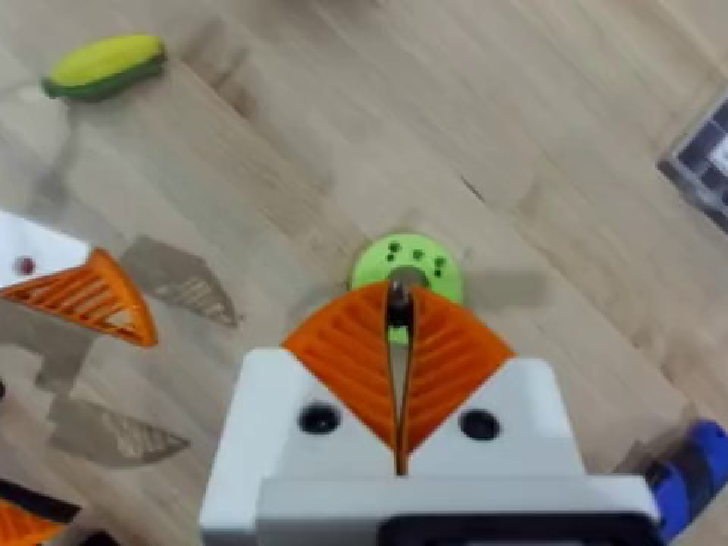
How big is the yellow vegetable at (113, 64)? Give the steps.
Actual span ≈ 9.9 cm
Opposite edges: (43, 88), (164, 48)
Apparent span = √((164 - 43)² + (88 - 48)²) = 127 px
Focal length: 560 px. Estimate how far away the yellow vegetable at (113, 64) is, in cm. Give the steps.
Depth = focal length · actual span / apparent span = 560 · 9.9 / 127 = 43.7 cm
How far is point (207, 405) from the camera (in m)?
0.45
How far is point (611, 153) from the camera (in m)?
0.47
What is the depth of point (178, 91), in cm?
44.9
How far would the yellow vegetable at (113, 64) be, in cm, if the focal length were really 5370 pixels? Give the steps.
Depth = focal length · actual span / apparent span = 5370 · 9.9 / 127 = 418.6 cm
